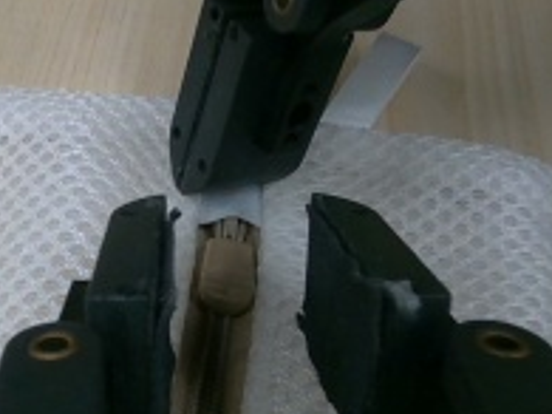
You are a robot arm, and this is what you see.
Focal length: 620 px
Q: Give me the range from the camera to the beige plastic zipper slider at pixel 225,273. Round it.
A: 12 cm
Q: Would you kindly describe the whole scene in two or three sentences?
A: A white mesh fabric item with a brown zipper lies on a light wood-grain surface, and the zipper's tan slider is near the middle of the view. Two dark gripper fingers sit on either side of the zipper, while another dark mechanical part reaches in from the top. A pale strip is also visible behind that upper part.
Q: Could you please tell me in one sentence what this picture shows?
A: It shows dark gripper fingers around a brown zipper with a tan slider, set in white mesh fabric on a light wooden surface.
Q: Guess how far the point at 414,109 is from the lens. Round it.
A: 16 cm
